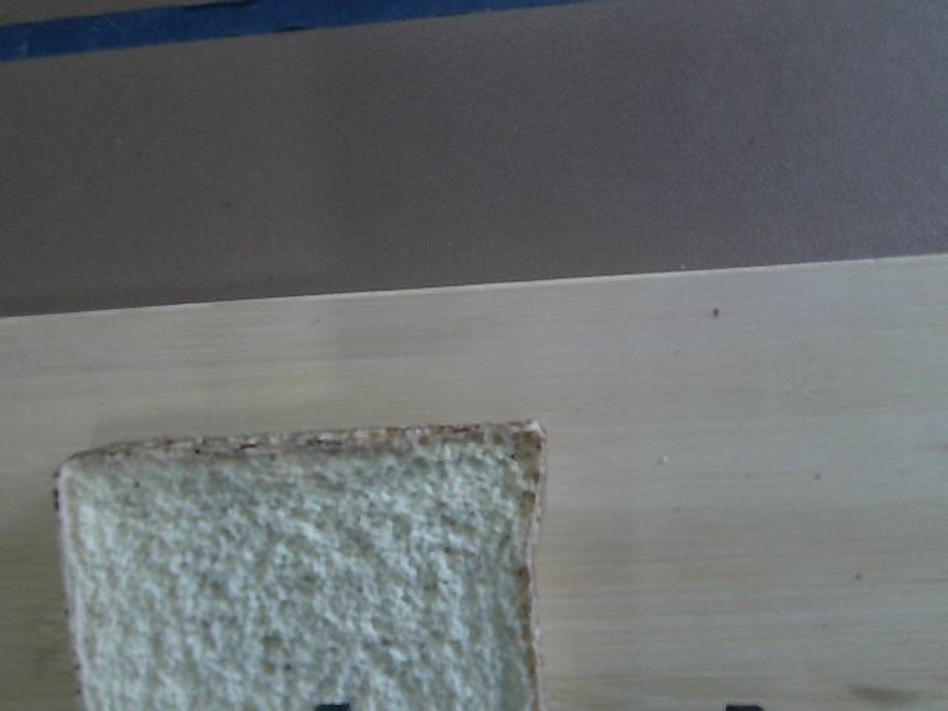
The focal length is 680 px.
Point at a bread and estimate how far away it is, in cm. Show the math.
Position in the image: (301, 571)
Opposite edges: (64, 566), (532, 566)
Span in pixels = 532 − 64 = 468 px
Actual span ≈ 10.6 cm
Depth = focal length × actual span / span in pixels = 680 × 10.6 / 468 = 15.4 cm
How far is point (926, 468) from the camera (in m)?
0.16
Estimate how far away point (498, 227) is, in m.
0.18
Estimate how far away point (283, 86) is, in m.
0.18
